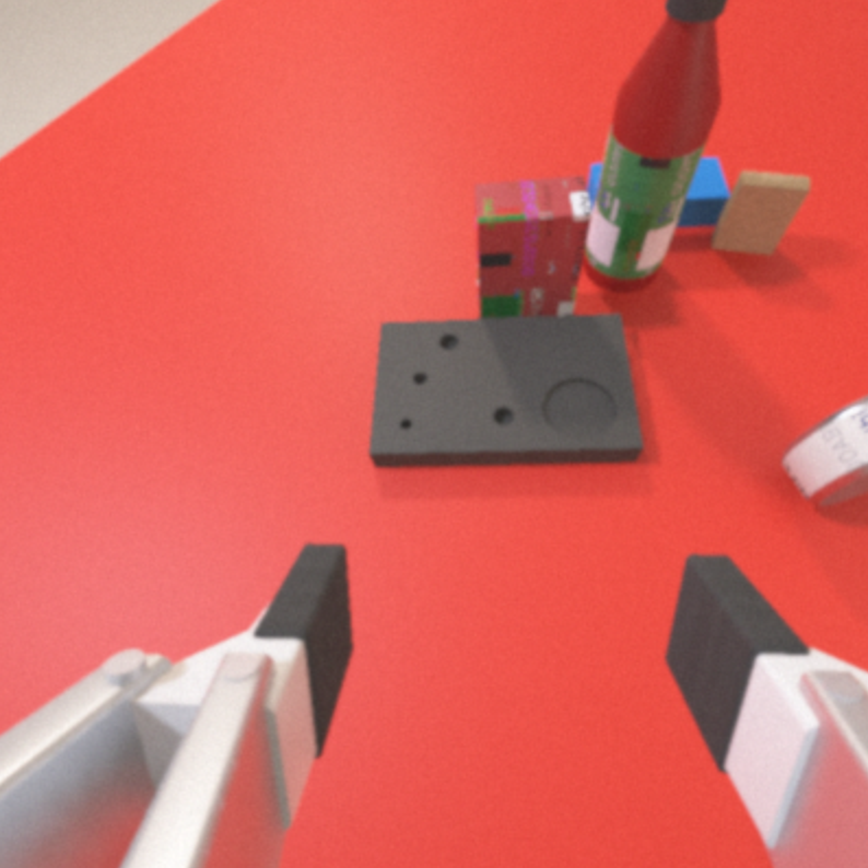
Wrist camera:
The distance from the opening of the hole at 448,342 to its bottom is 0.007 metres.
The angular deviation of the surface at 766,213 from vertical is 0 deg.
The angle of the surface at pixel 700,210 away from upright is 0 deg.
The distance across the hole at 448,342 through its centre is 0.014 metres.
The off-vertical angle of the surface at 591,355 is 90 deg.
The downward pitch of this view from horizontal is 60 deg.
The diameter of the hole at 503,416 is 0.014 metres.
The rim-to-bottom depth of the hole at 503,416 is 0.008 metres.
